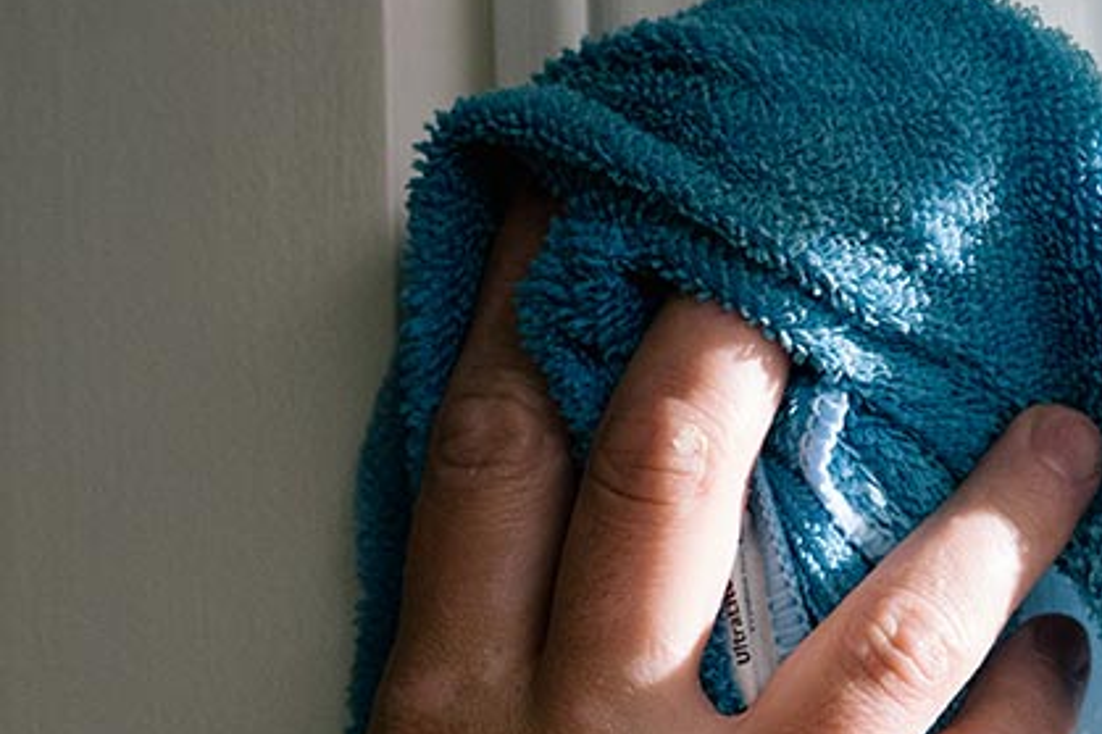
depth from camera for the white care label ~494 mm
